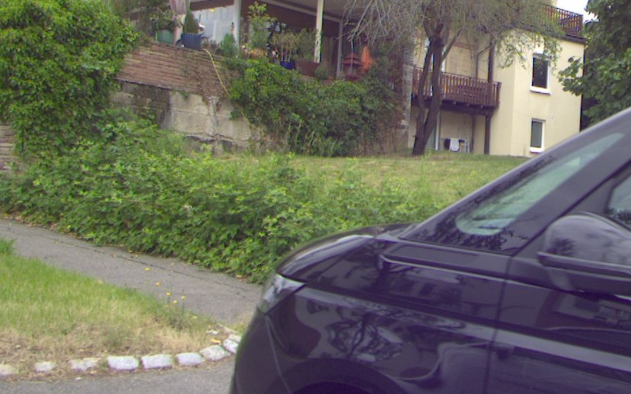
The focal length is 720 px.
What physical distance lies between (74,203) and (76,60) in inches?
98.4

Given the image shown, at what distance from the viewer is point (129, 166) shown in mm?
10395

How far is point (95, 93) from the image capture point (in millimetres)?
12173

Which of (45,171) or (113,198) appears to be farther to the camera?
(45,171)

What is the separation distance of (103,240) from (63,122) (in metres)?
2.92

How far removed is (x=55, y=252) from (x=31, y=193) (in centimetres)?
289

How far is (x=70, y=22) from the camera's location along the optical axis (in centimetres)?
1159

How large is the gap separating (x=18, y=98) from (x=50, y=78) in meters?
0.51

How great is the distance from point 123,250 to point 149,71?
4.76m

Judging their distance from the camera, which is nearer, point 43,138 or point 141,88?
point 43,138

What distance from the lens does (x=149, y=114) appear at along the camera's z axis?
515 inches

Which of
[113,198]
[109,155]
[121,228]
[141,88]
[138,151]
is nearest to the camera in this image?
[113,198]

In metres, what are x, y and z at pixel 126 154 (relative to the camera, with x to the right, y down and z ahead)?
(-2.51, -0.58, 10.68)

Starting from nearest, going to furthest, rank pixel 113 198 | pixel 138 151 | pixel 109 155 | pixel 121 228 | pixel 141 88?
pixel 113 198 → pixel 121 228 → pixel 109 155 → pixel 138 151 → pixel 141 88

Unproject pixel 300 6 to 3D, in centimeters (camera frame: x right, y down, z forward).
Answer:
(-32, -477, 1907)

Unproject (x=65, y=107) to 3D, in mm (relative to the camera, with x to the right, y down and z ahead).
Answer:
(-3600, -1302, 11692)

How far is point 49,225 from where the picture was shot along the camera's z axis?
34.4 feet

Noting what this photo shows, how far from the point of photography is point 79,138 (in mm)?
11988

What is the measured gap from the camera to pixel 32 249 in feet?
28.6

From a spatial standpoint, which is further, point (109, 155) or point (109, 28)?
point (109, 28)

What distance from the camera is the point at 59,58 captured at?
11491 mm

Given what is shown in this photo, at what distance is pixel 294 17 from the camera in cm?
1926

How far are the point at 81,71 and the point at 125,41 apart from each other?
1306mm
